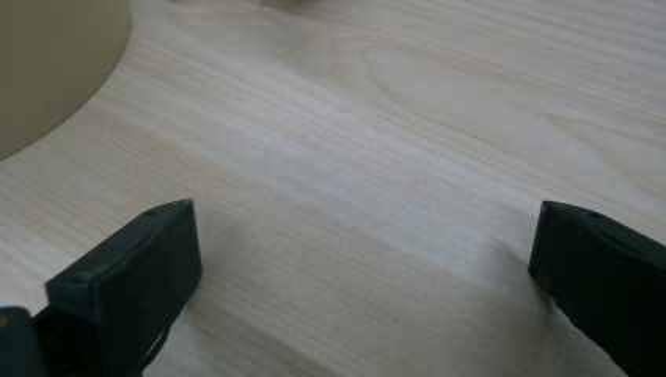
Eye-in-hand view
Query: Identify the one closer to the camera: the spot at pixel (285, 355) or the spot at pixel (140, 33).
Options: the spot at pixel (140, 33) | the spot at pixel (285, 355)
Result: the spot at pixel (285, 355)
Query: From the camera, how far is the spot at pixel (437, 173)?
Options: 4.4 inches | 1.1 inches | 0.6 inches | 2.2 inches
Result: 4.4 inches
Query: What's the camera's distance to the spot at pixel (528, 117)?
Options: 2.9 inches | 4.8 inches
Result: 4.8 inches
Query: Give me the range from the camera to the spot at pixel (204, 106).
Options: 3.3 inches | 7.3 inches | 4.9 inches | 10.8 inches
Result: 4.9 inches
Query: I'd like the distance from the camera to the spot at pixel (586, 106).
Options: 9.7 inches | 4.9 inches
Result: 4.9 inches
Query: Tell me how far into the scene the spot at pixel (325, 121) sits, measured from the camera.
Options: 4.8 inches | 2.8 inches
Result: 4.8 inches
